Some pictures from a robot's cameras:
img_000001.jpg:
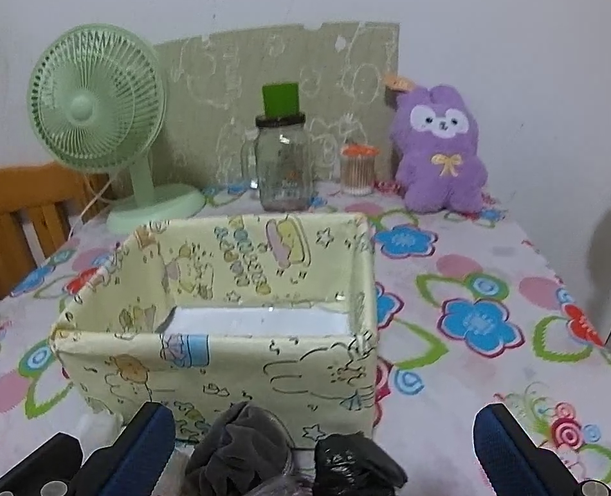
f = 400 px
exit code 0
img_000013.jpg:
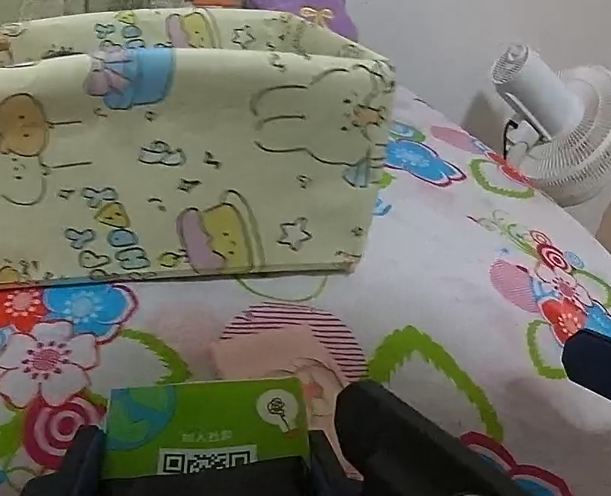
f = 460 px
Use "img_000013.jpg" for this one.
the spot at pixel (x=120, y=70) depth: 129 mm
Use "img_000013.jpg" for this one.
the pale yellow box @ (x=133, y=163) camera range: 151 mm
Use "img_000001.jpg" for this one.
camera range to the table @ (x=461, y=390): 262 mm
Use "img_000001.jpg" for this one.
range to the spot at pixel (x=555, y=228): 693 mm
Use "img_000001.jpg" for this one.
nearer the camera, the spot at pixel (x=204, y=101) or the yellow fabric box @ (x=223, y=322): the yellow fabric box @ (x=223, y=322)
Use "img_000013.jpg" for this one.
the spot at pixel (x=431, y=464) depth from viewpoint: 72 mm
